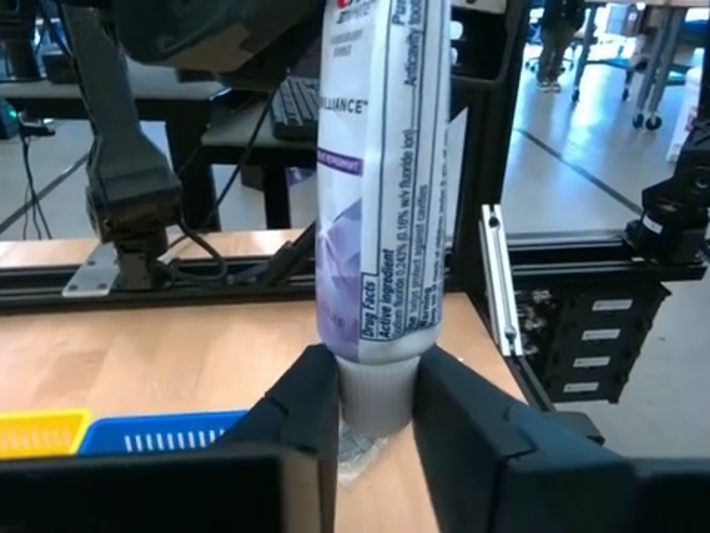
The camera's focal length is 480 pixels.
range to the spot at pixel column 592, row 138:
386.6 cm.
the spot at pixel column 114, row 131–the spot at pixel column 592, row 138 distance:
410.6 cm.
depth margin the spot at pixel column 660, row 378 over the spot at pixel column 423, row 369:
146.8 cm.
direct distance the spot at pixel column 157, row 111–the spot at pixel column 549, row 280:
69.4 cm.
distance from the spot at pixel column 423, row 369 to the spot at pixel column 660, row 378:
178.4 cm.
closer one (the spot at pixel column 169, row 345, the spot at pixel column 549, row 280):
The spot at pixel column 169, row 345.
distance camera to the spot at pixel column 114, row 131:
44.6 cm.
